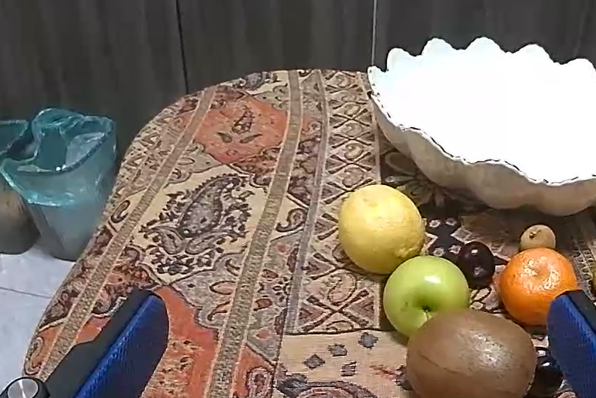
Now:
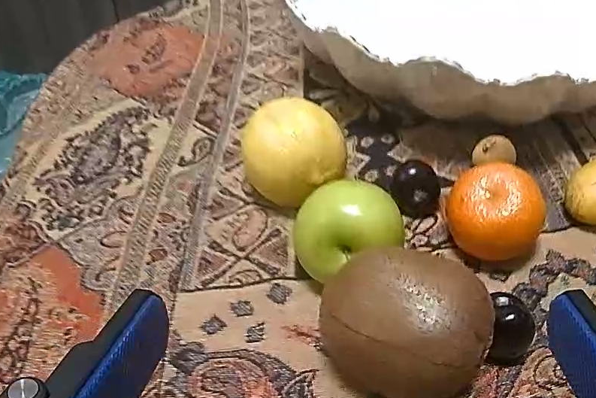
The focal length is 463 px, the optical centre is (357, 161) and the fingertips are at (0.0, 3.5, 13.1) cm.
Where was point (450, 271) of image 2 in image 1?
[507, 327]
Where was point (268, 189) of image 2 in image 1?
[362, 259]
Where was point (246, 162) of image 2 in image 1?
[343, 235]
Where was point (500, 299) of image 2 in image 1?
[540, 352]
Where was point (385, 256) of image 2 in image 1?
[458, 314]
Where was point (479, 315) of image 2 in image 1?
[528, 358]
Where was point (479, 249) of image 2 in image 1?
[524, 315]
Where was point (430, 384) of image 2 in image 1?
out of view
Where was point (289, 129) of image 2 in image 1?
[384, 213]
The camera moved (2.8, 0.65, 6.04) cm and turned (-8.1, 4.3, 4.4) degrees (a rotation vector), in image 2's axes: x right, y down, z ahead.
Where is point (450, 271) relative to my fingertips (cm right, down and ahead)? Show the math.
Same point in image 1: (507, 327)
Lens distortion: too large to triangulate
Depth by eye ≈ 15.0 cm
Right of the camera ≈ 3.1 cm
Down from the camera ≈ 3.7 cm
From the fingertips = (right, down, depth) − fingertips = (3.1, 3.7, 15.0) − (0.0, 3.5, 13.1) = (3.1, 0.2, 1.9) cm
Between the fingers? no
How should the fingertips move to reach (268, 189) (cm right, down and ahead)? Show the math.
Same point in image 1: (362, 259)
Lens distortion: small
With the camera's turn undone = (362, 259) rotated by (8.1, -4.3, -4.4) degrees = (332, 193)
Disparity in x = 332 − 268 = 64 px
Pixels from centre = 332 − 357 = -25 px
Depth = (focal length × move right − pixels from centre × move ahead) ÷ disparity = (463 × 2.8 − (-25) × 6.04) ÷ 64 = (1296.4 − (-151)) ÷ 64 = 1447.4 ÷ 64 = 22.6 cm
Right of the camera = (x − centre x) × depth ÷ focal length = (268 − 357) × 22.6 ÷ 463 = -4.3 cm
Down from the camera = (y − centre y) × depth ÷ focal length = (189 − 161) × 22.6 ÷ 463 = 1.4 cm
From the fingertips = (right, down, depth) − fingertips = (-4.3, 1.4, 22.6) − (0.0, 3.5, 13.1) = (-4.3, -2.1, 9.5) cm
Between the fingers? no
